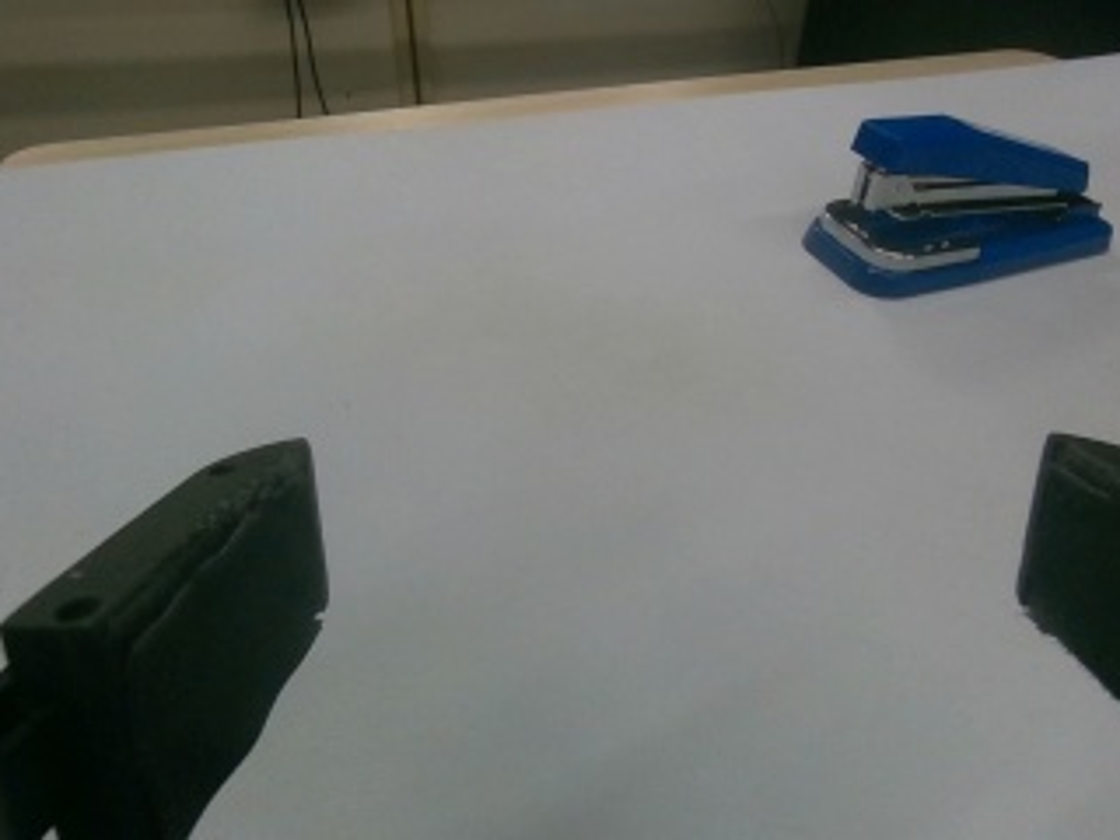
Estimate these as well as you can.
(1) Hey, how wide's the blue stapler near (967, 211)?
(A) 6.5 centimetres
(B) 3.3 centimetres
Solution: A
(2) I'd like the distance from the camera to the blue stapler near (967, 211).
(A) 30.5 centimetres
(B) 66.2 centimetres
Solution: A
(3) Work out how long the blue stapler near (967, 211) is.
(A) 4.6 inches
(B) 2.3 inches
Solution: A
